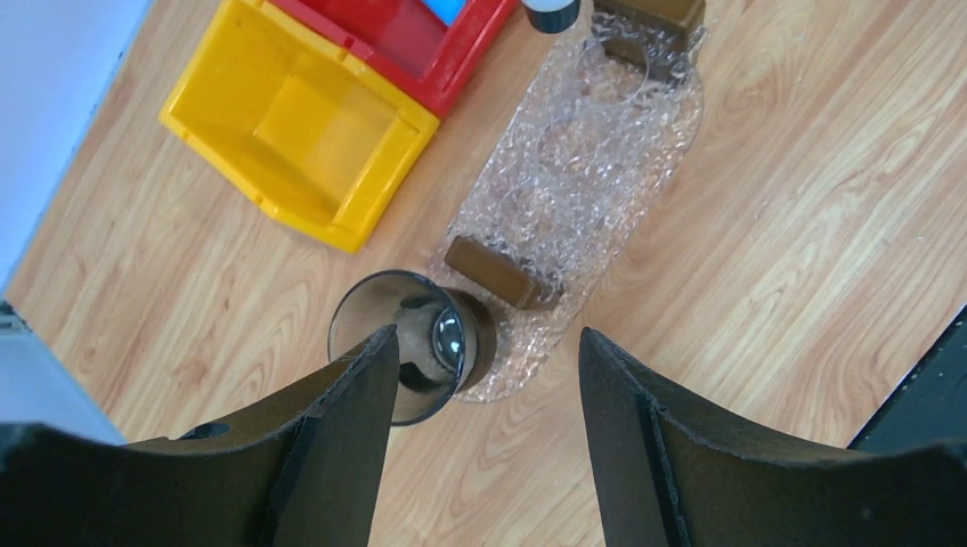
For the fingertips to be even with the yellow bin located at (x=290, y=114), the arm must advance 301 mm.
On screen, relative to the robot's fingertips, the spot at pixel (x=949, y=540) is lower.
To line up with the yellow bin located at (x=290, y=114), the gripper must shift left.
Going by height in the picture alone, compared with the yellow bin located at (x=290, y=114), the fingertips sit lower.
